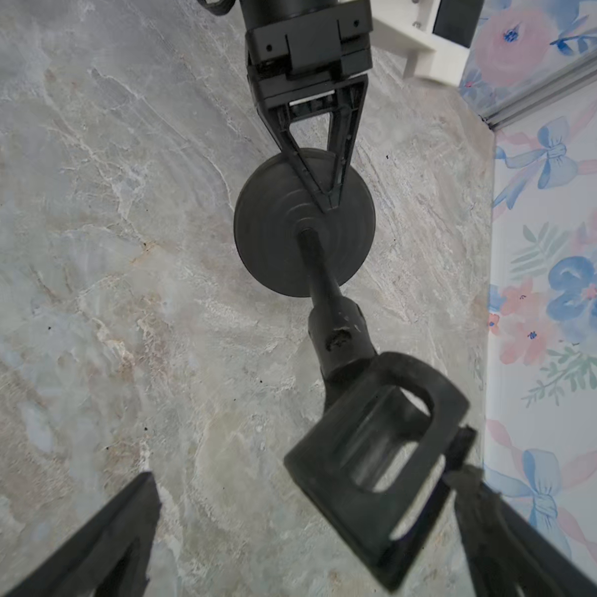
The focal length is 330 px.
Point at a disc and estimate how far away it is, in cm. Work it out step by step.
Pixel: (277, 210)
Endpoints: (234, 215), (372, 240)
Apparent size = √((372 - 234)² + (240 - 215)²) = 140 px
Real size ≈ 10.9 cm
Distance from the camera = focal length · real size / apparent size = 330 · 10.9 / 140 = 25.7 cm
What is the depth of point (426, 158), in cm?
54.4
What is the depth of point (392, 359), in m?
0.105
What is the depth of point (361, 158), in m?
0.452
